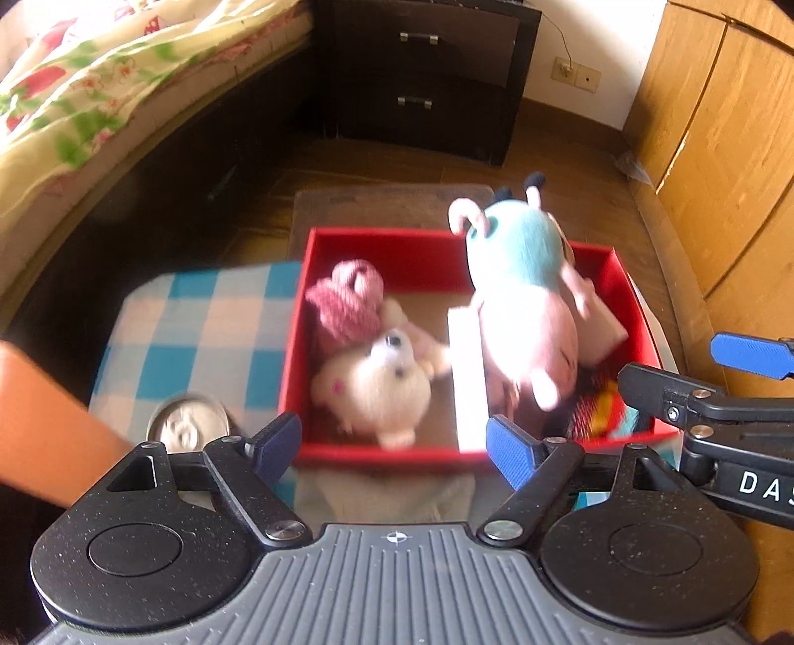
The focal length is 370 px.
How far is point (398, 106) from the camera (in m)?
0.845
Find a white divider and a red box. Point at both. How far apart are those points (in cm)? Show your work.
White divider: at (467, 377), depth ≈ 23.1 cm
Red box: at (298, 348), depth ≈ 24.0 cm
Gap in the image plane ≈ 11.1 cm
Depth gap = 24.0 - 23.1 = 0.9 cm
Distance = √(gap in the image plane² + depth gap²) = √(11.1² + 0.9²) = 11.1 cm
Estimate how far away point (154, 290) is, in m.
0.330
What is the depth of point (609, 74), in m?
0.857
